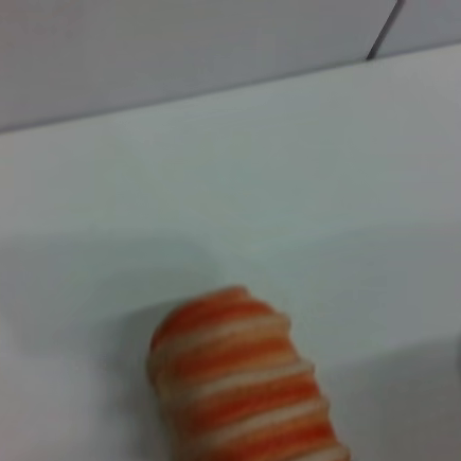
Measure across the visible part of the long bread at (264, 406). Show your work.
Real size ≈ 5.9 cm
Opposite edges: (168, 434), (320, 391)
Size in pixels = √((320 − 168)² + (434 − 391)²) = 158 px
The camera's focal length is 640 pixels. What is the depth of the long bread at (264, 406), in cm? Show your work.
Depth = focal length × real size ÷ size in pixels = 640 × 5.9 ÷ 158 = 23.9 cm
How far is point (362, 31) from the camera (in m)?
0.339
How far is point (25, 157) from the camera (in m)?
0.319
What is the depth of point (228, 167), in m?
0.327
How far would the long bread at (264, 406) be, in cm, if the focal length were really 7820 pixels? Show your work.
Depth = focal length × real size ÷ size in pixels = 7820 × 5.9 ÷ 158 = 292.0 cm
